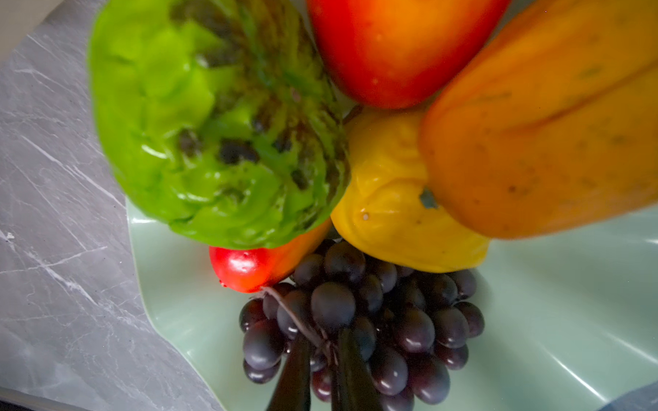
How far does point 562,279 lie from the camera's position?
0.12 m

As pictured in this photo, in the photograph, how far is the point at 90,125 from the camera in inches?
6.48

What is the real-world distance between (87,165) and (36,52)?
69 millimetres

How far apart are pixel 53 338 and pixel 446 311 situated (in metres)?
0.36

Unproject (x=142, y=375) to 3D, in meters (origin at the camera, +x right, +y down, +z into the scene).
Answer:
(-0.183, 0.155, 0.242)

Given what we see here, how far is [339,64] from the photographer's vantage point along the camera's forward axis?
6.4 centimetres

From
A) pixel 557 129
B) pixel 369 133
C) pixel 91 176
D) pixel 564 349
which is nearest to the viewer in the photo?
pixel 557 129

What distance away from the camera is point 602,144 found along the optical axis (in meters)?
0.04

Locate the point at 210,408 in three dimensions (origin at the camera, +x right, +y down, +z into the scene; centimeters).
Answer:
(-11.7, 18.7, 24.5)

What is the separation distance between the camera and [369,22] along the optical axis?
51 millimetres

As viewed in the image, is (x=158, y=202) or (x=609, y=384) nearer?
(x=158, y=202)

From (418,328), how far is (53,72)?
258 millimetres

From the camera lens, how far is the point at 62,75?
0.16 metres

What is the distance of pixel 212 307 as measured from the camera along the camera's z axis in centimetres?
13.7

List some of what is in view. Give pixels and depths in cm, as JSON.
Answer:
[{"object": "pale green dish", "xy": [574, 331], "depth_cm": 11.2}, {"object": "bumpy green fruit", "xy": [213, 134], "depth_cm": 4.6}, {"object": "yellow lumpy fruit", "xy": [396, 201], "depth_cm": 8.6}, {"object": "papaya", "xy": [555, 122], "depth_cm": 4.2}]

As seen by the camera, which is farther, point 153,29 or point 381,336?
point 381,336

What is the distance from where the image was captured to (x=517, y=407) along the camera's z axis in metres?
0.12

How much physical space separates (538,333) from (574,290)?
0.087ft
